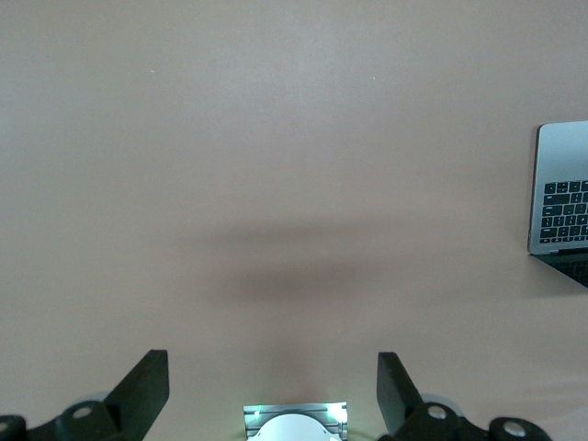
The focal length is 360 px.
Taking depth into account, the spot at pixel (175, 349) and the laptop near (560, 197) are 0.699 m apart.
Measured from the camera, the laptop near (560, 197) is 0.564 m away.
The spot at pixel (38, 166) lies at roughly 0.562 m from the camera.
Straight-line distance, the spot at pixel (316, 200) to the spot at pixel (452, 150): 0.226 m.
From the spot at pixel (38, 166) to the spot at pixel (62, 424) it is 0.597 m.
